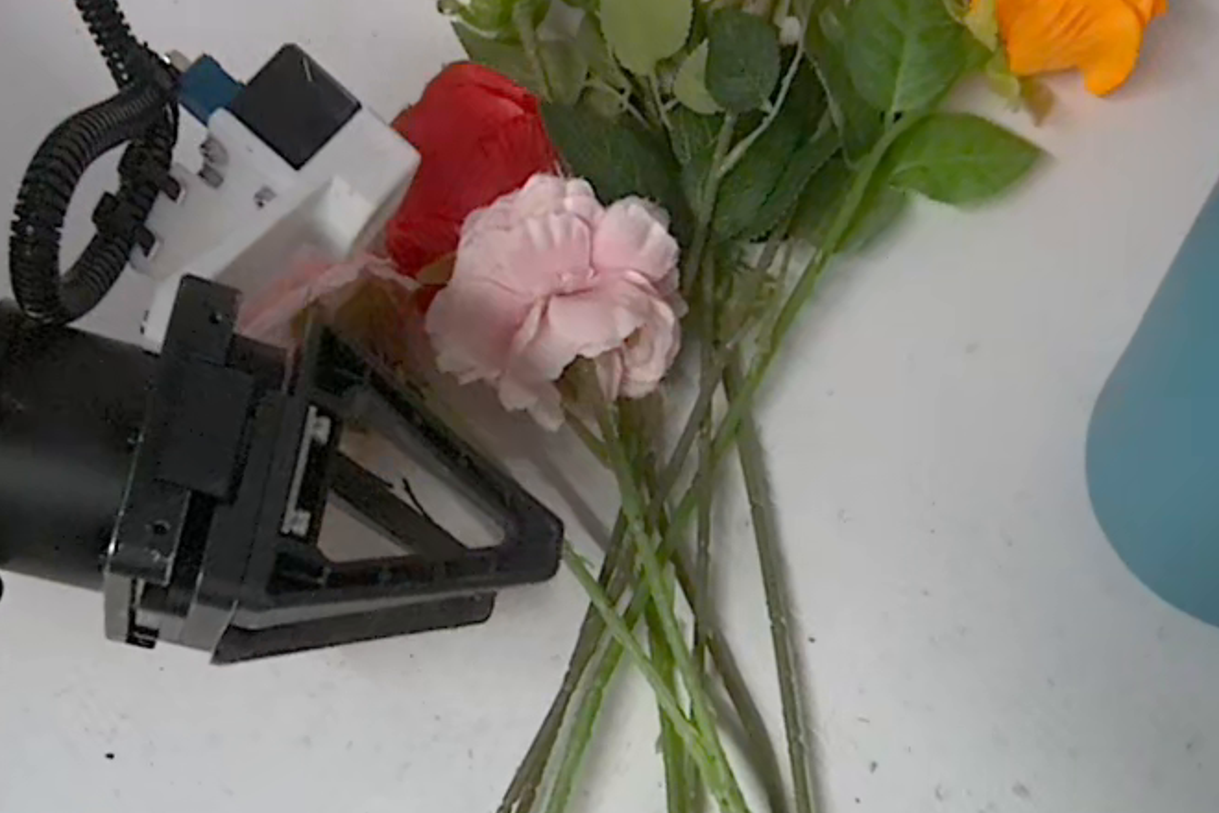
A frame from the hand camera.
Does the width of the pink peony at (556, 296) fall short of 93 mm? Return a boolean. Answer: true
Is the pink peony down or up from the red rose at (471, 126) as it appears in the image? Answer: down
